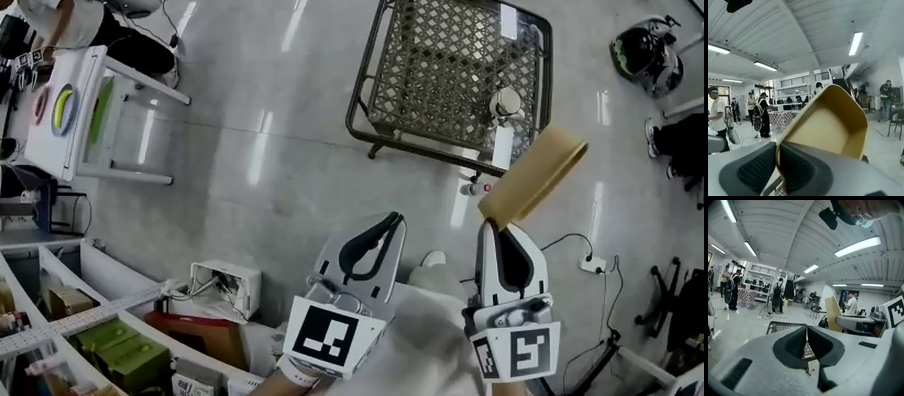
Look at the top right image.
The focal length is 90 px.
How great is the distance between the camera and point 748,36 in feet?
5.525

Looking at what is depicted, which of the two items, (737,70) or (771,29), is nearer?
(771,29)

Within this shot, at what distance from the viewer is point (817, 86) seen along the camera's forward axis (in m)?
2.661

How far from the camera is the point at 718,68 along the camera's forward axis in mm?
2620

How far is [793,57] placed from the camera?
11.187ft

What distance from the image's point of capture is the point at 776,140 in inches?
98.29

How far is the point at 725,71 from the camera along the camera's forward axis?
300.3 cm

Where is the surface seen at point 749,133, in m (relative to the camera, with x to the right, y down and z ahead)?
(-2.096, 1.425, 2.865)

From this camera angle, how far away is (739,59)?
255.2cm

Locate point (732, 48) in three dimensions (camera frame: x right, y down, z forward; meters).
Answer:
(-2.034, -1.504, 1.841)

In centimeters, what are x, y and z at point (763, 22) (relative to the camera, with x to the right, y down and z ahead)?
(-78.3, -165.6, 144.4)

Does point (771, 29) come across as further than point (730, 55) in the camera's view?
No

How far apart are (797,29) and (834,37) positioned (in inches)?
51.62

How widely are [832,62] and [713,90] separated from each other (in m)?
4.660

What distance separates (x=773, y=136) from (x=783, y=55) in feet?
9.762

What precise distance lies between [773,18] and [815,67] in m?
3.329

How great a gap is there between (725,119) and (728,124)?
11.2 cm

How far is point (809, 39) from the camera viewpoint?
242.8 centimetres

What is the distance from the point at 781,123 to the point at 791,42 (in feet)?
8.580

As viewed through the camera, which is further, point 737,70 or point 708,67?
point 737,70

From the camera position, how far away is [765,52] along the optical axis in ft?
8.671

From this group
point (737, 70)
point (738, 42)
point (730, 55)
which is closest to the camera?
point (738, 42)

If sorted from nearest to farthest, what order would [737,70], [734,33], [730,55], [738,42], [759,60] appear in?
[734,33]
[738,42]
[730,55]
[759,60]
[737,70]
